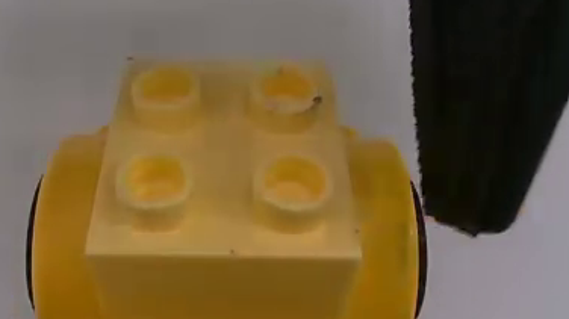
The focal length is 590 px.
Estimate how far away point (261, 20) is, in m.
0.155
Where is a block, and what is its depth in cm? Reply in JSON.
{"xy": [226, 224], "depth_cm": 6.6}
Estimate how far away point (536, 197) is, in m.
0.124
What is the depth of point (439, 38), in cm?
6.5
